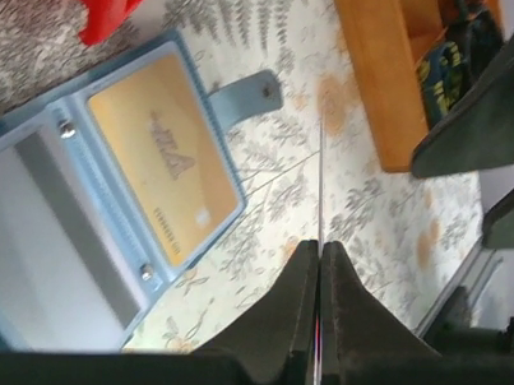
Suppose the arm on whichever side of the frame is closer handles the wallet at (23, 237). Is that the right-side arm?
No.

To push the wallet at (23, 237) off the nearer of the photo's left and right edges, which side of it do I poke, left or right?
Right.

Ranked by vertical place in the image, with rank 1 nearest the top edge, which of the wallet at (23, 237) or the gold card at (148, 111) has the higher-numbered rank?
The wallet.

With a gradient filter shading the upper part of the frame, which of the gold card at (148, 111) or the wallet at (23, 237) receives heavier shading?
The gold card.

